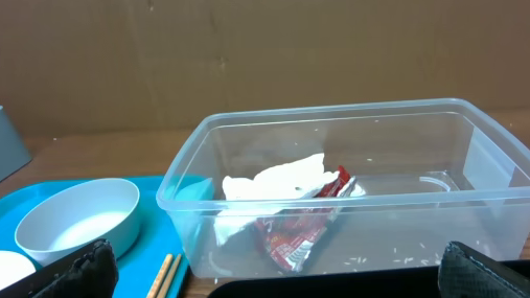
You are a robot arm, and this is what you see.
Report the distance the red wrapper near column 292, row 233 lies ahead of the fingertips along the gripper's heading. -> about 0.154 m
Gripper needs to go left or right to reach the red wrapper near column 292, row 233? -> right
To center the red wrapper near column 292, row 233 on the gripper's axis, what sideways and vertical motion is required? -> right: 0.013 m; down: 0.124 m
